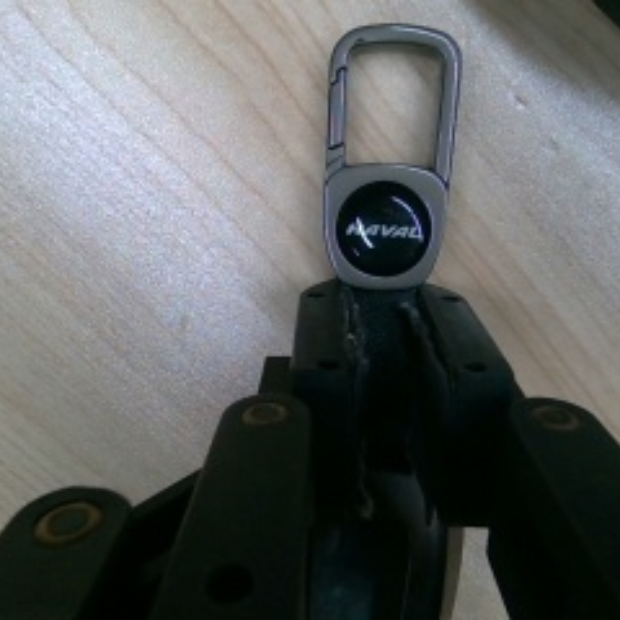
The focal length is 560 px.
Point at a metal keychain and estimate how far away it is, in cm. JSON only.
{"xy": [383, 197], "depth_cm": 7.8}
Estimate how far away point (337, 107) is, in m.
0.094
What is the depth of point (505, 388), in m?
0.071
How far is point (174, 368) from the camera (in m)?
0.111
